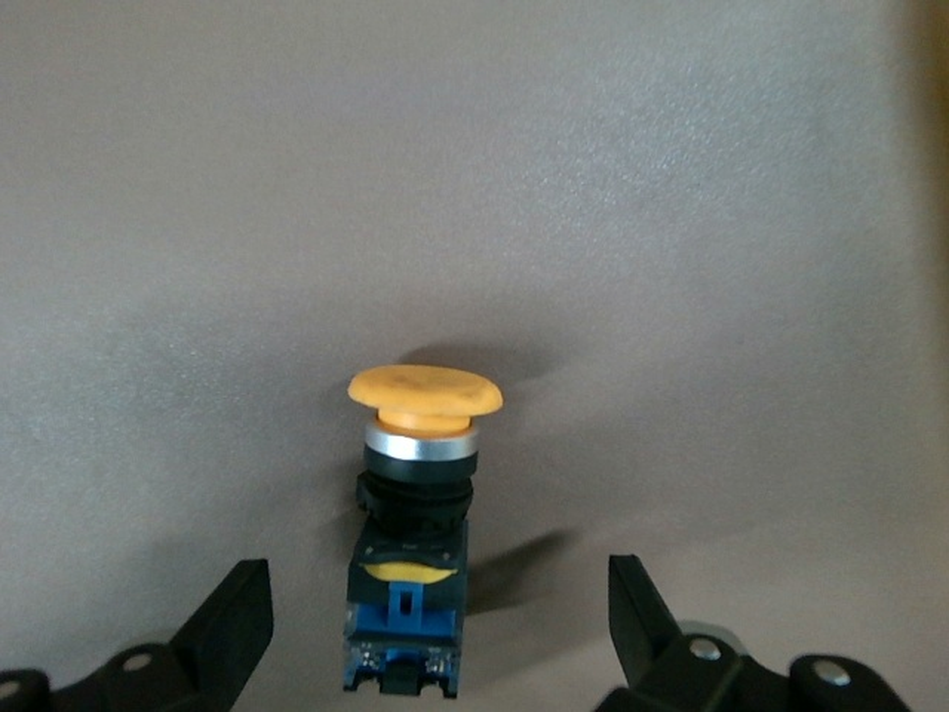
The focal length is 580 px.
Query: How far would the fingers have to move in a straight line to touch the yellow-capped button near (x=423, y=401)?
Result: 0.055 m
